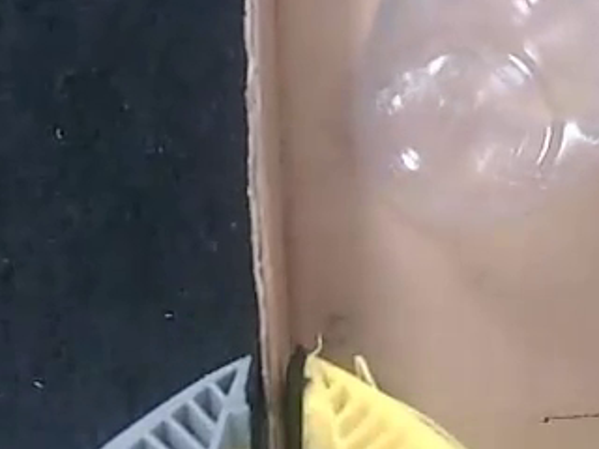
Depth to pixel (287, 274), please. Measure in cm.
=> ~16.7 centimeters
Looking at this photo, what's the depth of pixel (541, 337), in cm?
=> ~17.0 centimeters
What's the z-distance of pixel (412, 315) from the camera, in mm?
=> ~169 millimeters
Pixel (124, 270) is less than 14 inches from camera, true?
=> yes
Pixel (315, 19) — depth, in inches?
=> ~6.9 inches
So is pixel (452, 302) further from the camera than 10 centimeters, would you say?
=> yes
